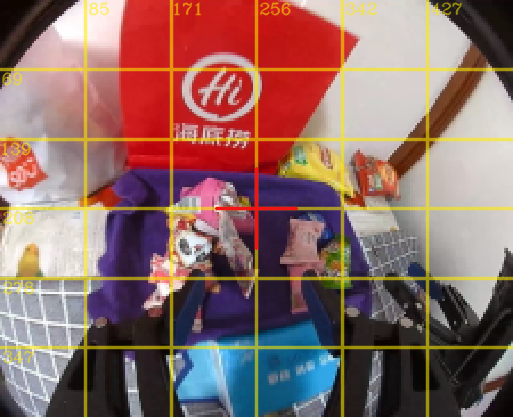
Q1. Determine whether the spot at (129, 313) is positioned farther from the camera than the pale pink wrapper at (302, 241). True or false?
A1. False

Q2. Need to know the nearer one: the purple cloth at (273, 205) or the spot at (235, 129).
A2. spot at (235, 129)

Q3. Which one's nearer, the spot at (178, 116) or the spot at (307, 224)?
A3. spot at (178, 116)

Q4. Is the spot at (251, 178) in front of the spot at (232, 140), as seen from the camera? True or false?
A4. False

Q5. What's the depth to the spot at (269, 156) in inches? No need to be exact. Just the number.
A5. 10

